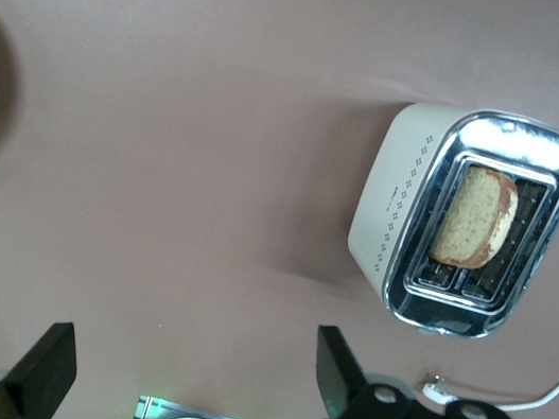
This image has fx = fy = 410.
camera-to-bread distance = 40.8 cm
the bread size along longest axis = 10.3 cm
